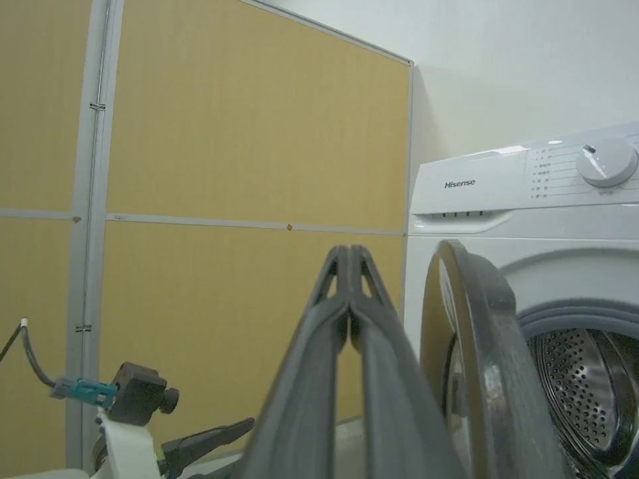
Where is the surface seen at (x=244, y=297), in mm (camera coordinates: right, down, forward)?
(-183, 142, 814)

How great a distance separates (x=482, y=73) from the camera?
2.864 feet

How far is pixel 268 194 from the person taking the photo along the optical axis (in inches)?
32.95

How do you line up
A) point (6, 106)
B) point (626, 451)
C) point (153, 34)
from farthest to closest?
point (153, 34)
point (6, 106)
point (626, 451)

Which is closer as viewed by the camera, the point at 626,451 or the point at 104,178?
the point at 626,451

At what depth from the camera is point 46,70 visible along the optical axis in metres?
0.618

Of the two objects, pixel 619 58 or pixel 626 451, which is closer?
pixel 626 451

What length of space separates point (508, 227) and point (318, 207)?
55.8 centimetres

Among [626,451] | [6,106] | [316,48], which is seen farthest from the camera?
[316,48]

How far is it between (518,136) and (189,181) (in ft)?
2.667

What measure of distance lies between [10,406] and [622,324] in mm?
970

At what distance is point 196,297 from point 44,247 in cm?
29.3

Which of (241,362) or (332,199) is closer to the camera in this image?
(241,362)

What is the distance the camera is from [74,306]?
0.657 metres

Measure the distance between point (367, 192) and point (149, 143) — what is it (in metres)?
0.585

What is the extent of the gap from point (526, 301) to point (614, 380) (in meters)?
0.133

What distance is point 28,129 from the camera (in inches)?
24.04

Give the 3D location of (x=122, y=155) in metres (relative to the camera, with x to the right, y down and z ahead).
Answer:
(-0.399, -0.171, 0.681)

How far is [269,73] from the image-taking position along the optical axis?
828 millimetres

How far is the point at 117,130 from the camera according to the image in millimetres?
675

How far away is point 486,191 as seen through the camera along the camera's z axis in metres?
0.439

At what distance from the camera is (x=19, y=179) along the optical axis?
60.8cm

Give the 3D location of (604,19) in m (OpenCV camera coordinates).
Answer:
(0.611, -0.475, 0.625)
